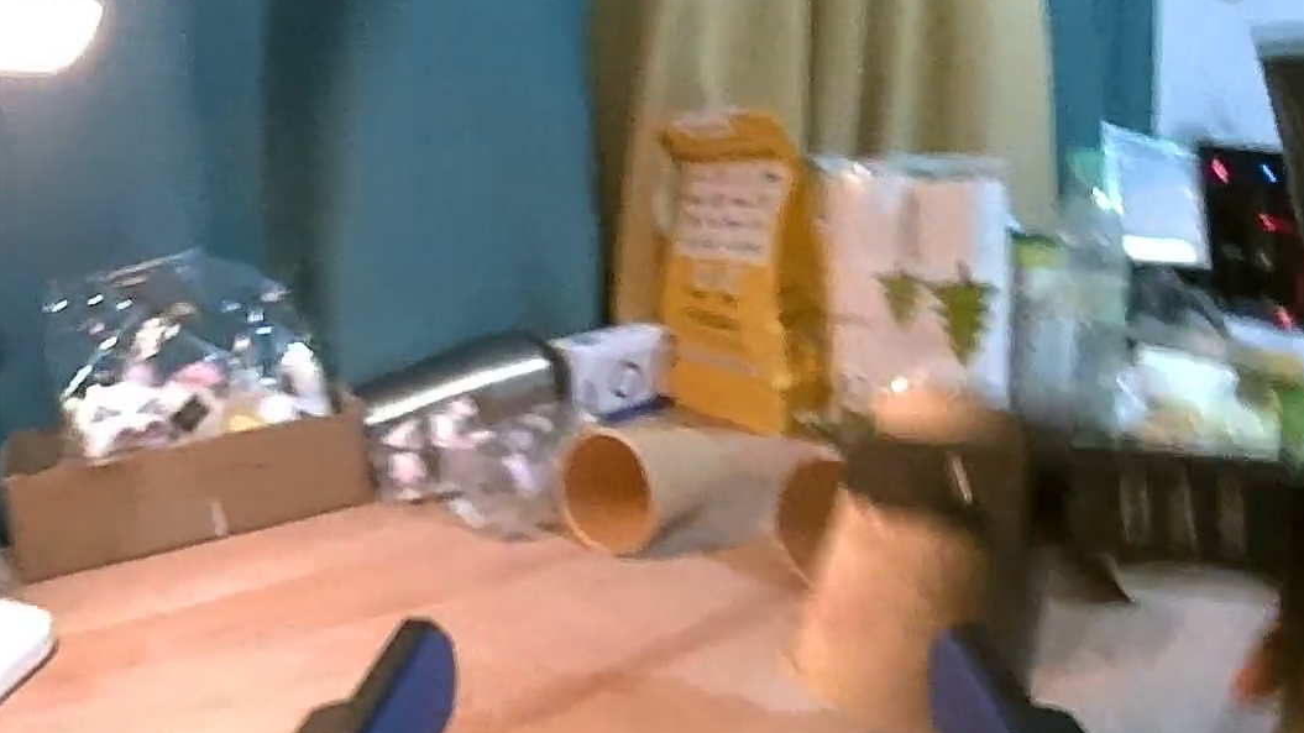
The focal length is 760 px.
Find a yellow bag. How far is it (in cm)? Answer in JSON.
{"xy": [740, 273], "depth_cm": 59.8}
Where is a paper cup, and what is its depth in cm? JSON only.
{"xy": [630, 485], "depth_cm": 43.4}
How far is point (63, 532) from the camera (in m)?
0.340
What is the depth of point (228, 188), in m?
0.465
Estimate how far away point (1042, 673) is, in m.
0.297
